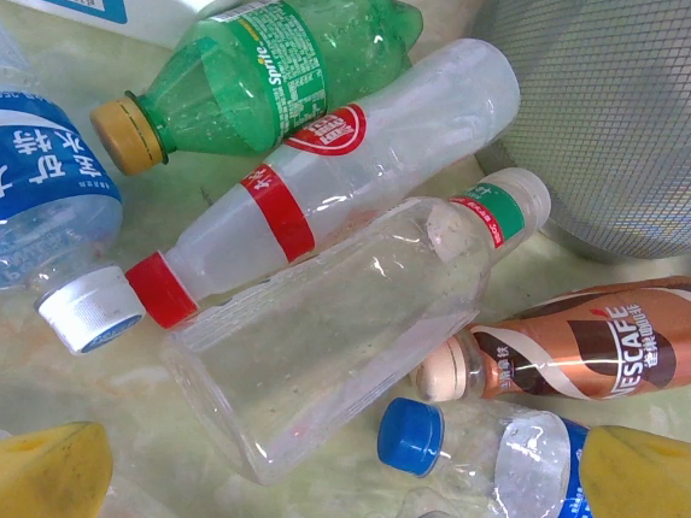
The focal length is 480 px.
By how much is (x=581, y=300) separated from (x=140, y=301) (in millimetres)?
206

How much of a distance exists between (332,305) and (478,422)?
96 mm

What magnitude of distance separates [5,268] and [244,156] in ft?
0.353

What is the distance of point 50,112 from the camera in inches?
6.81

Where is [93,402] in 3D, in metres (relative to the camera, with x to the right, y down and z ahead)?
(-0.106, 0.061, 0.196)

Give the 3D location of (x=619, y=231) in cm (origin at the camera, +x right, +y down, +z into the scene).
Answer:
(14.9, -1.5, 25.9)

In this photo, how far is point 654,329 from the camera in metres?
0.223

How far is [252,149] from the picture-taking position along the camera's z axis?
0.219 meters

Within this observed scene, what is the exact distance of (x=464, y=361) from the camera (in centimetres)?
22.0

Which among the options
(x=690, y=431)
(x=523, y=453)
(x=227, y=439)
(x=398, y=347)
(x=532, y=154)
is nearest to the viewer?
(x=227, y=439)

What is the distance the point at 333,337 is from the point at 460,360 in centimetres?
8.3

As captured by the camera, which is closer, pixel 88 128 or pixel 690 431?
pixel 88 128

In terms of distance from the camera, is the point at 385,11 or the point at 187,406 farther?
the point at 385,11

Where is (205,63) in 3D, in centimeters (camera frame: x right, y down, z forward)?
(-5.8, -8.1, 19.5)

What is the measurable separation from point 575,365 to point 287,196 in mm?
154

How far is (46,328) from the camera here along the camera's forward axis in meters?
0.197

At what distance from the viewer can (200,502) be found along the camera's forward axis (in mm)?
198

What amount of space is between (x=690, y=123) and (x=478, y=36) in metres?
0.145

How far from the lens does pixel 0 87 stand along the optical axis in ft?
0.535

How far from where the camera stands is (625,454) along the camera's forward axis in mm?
80

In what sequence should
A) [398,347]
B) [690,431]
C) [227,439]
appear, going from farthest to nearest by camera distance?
[690,431] > [398,347] > [227,439]

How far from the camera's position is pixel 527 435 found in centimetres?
20.0
